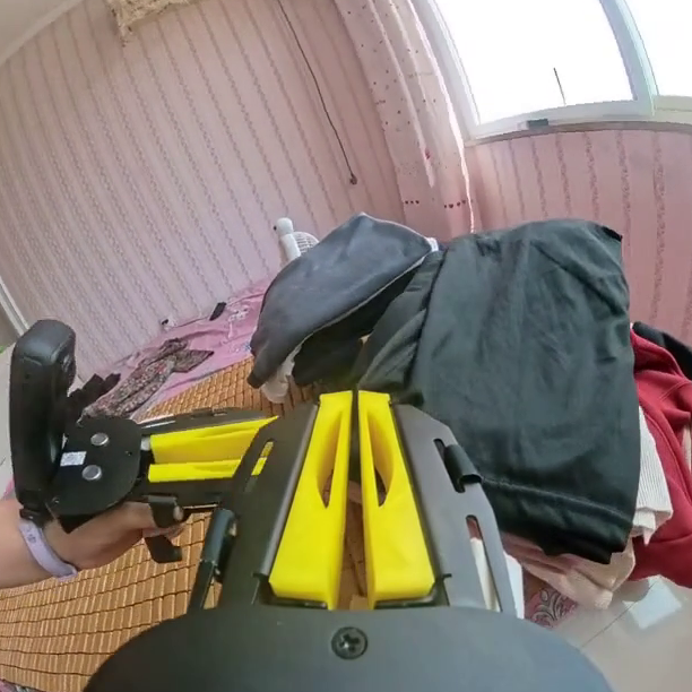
(1) distance from camera to the spot at pixel column 320, row 260?
Solution: approx. 58cm
(2) What's the z-distance of the spot at pixel column 344, row 342 from the camera?
Solution: approx. 51cm
(3) So how far is the spot at pixel column 320, row 260 from the spot at pixel column 426, row 147?
Solution: approx. 135cm
